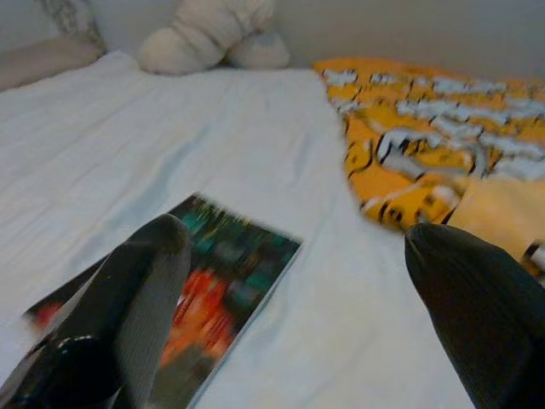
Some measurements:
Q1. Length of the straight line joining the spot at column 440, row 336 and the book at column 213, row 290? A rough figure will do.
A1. ~24 cm

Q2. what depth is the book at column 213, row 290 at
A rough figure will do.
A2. 30 cm, roughly.

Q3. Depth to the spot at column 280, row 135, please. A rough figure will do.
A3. I'd say 64 cm.

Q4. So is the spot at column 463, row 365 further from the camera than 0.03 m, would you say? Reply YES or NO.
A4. YES.

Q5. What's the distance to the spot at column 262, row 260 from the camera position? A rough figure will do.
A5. About 34 cm.

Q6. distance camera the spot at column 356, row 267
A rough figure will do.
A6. Depth: 34 cm.

